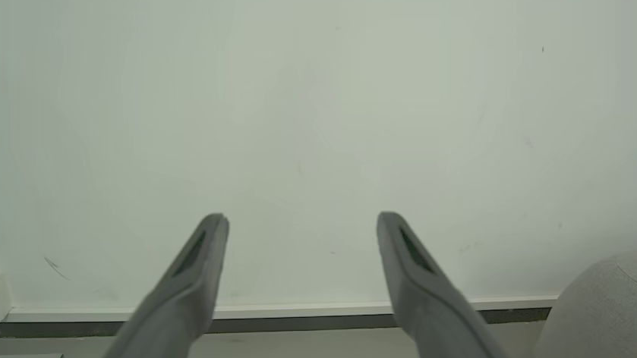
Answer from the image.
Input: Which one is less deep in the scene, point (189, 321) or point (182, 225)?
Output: Point (189, 321).
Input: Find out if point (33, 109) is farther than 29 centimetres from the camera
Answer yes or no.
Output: Yes.
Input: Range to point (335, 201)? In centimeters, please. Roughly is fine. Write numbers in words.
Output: Seventy-two centimetres.
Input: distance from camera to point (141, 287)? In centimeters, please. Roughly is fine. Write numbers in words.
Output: Seventy-three centimetres.
